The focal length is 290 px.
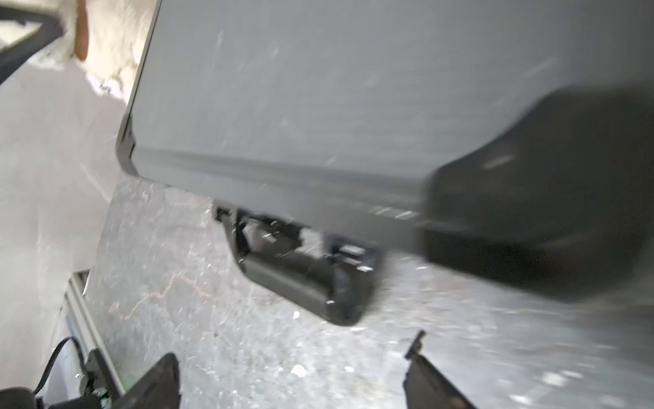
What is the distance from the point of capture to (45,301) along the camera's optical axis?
0.522 meters

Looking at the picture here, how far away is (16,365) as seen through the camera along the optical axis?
0.513m

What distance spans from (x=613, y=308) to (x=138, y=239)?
49.4 cm

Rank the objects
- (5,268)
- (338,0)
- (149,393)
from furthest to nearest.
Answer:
1. (5,268)
2. (338,0)
3. (149,393)

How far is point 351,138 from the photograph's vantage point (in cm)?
11.0

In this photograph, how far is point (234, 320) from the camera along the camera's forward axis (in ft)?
0.884

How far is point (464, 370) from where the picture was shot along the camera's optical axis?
167 millimetres

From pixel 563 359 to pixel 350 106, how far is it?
0.151 meters

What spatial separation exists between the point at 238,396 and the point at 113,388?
26.6 cm

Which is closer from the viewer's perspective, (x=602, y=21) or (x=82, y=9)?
(x=602, y=21)

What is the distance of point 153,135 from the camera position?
0.675 ft

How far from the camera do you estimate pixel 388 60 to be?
0.348 ft

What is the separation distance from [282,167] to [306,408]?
0.181 m

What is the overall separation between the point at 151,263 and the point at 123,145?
0.657 feet

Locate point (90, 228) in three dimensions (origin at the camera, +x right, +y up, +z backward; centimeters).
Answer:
(-49.3, -4.7, -54.5)

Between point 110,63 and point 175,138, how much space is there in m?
0.347

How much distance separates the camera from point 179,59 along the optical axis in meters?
0.199

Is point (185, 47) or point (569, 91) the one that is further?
point (185, 47)

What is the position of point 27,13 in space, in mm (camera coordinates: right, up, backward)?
(-215, 128, -183)

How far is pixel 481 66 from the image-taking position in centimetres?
9.0

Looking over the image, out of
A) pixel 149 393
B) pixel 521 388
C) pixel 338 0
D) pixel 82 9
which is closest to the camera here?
pixel 149 393

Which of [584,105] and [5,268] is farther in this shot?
[5,268]

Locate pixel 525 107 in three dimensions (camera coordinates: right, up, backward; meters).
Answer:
(0.053, 0.024, -0.083)
